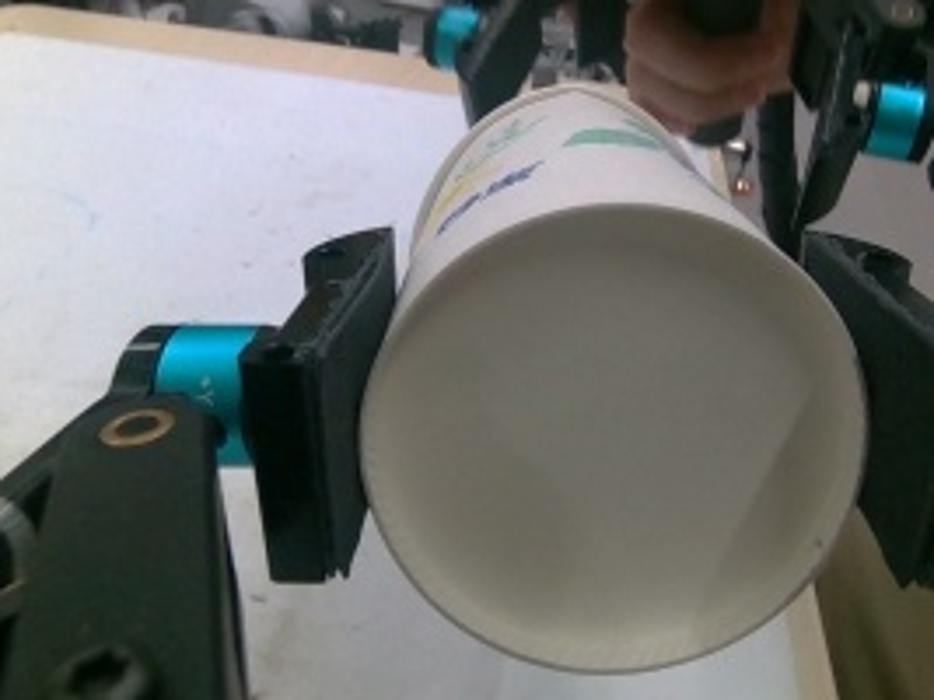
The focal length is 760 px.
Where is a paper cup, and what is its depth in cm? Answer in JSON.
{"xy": [613, 404], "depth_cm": 8.2}
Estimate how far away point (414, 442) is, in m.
0.08
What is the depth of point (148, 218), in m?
0.36
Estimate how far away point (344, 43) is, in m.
2.00
